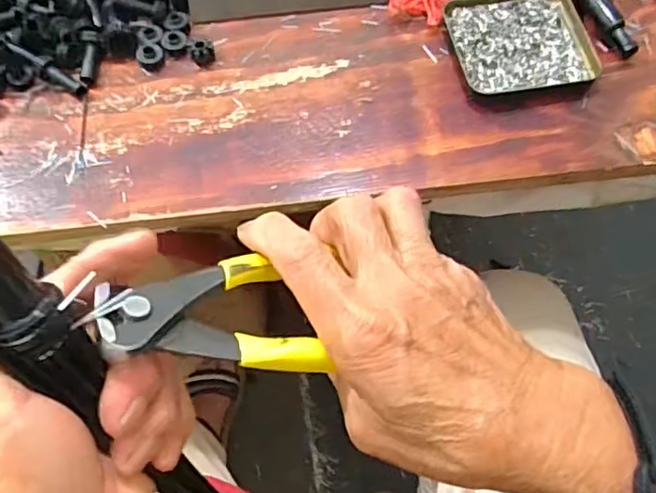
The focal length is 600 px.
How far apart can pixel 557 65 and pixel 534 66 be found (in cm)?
1.7

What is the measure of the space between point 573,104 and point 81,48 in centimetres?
35.7

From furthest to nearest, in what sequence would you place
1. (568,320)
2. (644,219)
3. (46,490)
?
(644,219) → (568,320) → (46,490)

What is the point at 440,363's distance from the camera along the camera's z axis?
0.22 meters

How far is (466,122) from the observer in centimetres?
41.0

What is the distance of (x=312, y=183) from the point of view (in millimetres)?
395

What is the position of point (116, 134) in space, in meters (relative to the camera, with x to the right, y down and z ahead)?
(-0.149, -0.079, 0.425)

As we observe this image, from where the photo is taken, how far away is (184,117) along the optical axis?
0.43 meters

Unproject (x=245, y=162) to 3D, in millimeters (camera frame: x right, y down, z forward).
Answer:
(-56, -57, 408)

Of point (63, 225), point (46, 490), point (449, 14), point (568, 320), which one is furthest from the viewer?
point (568, 320)

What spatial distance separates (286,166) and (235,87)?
0.264ft

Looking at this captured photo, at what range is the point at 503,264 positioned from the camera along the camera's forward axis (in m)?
1.15

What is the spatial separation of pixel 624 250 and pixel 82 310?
1.21m

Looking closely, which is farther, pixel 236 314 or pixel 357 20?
pixel 357 20

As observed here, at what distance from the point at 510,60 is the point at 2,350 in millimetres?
372

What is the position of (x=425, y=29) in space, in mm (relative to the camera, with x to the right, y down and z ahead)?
(75, -165, 449)

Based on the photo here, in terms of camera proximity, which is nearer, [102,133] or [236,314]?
[236,314]

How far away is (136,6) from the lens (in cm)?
45.2

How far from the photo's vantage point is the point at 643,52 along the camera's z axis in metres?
0.43

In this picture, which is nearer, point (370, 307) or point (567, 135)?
point (370, 307)

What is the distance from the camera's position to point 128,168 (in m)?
0.41

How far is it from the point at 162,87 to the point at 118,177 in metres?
0.08

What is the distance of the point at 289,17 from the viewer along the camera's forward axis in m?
0.47
